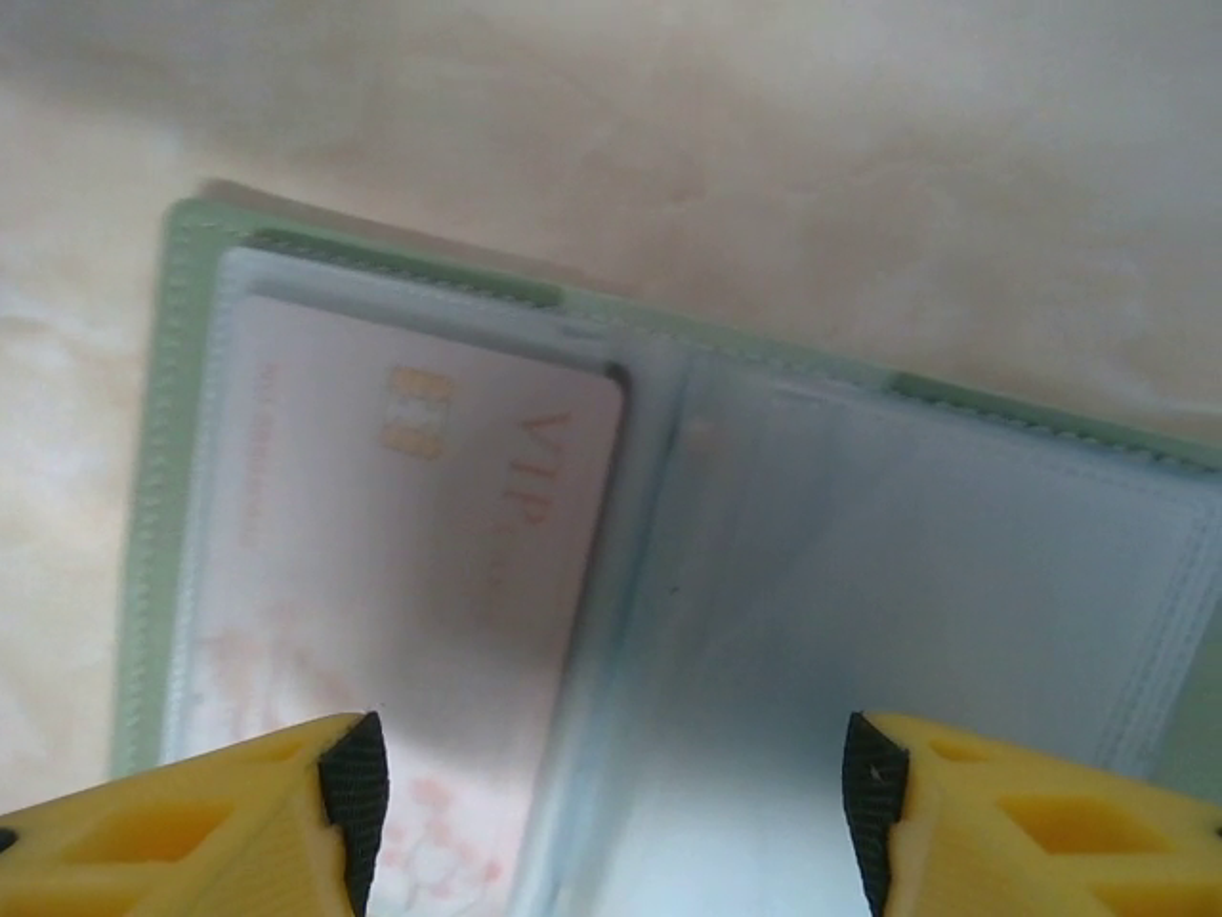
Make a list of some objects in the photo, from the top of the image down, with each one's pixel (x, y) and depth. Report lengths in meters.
- green card holder: [730, 373]; 0.095 m
- white VIP card: [400, 524]; 0.104 m

